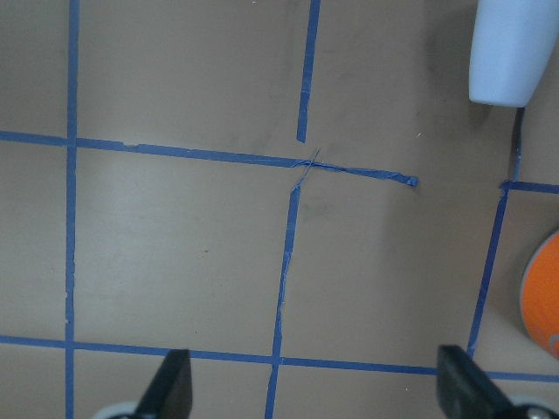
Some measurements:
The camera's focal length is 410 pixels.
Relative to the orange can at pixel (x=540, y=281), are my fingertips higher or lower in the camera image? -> Lower.
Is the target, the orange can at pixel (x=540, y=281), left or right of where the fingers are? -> Right.
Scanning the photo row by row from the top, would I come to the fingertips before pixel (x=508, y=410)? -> Yes.
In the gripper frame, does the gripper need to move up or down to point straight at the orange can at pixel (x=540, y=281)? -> Down.
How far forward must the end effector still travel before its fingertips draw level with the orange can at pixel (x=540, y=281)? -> 10.7 inches.
